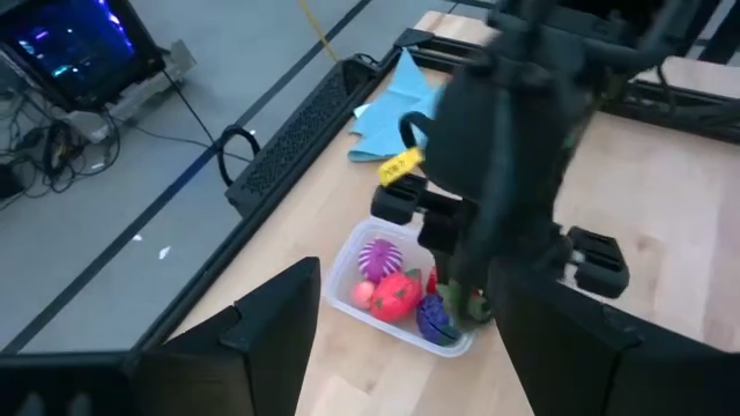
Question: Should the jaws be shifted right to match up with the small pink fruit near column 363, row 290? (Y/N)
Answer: N

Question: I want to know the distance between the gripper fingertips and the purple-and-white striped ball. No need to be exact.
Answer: approx. 34 cm

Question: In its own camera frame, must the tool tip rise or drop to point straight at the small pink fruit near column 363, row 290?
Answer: down

